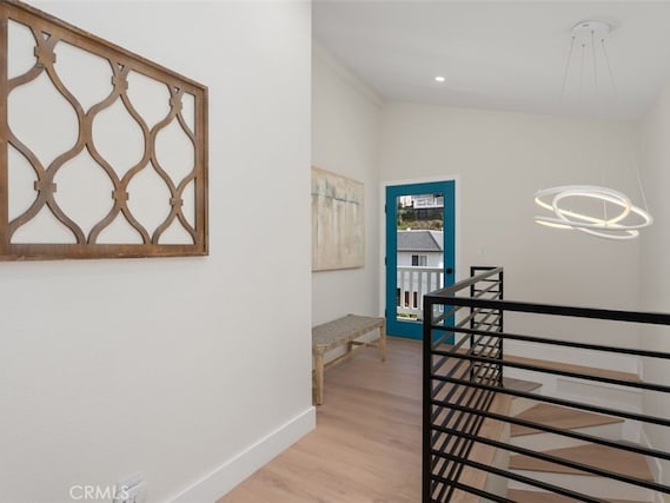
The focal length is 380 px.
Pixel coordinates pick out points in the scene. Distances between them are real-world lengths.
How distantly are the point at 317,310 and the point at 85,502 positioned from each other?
2614mm

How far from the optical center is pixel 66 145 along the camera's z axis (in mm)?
1255

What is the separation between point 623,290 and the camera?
3.86 m

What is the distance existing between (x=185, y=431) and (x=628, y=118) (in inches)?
178

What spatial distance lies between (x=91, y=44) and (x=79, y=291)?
0.88m

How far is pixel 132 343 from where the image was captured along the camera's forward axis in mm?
1477

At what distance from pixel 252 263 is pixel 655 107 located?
3.43 m

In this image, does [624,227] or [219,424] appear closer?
[219,424]

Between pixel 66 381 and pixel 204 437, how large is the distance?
740 millimetres

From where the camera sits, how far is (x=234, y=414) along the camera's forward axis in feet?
6.44

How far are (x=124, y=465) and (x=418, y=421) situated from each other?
1915 mm

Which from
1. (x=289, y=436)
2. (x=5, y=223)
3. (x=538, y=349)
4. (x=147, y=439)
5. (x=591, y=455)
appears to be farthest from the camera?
(x=538, y=349)

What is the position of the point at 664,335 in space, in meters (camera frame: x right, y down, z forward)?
(2.40, 0.61, 2.80)

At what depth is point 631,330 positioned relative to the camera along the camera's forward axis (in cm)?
389

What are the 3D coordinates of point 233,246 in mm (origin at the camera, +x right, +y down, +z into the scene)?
(-535, -25, 1969)

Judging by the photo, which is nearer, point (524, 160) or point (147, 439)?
point (147, 439)

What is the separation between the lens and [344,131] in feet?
14.3

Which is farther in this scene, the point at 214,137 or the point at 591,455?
the point at 591,455

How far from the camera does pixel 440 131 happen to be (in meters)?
4.79

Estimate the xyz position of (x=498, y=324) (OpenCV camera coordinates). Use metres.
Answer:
(1.19, 0.53, 2.78)

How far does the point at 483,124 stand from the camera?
452 cm

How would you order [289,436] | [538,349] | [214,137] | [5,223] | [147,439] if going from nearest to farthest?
[5,223] → [147,439] → [214,137] → [289,436] → [538,349]

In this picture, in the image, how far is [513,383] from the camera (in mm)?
3642
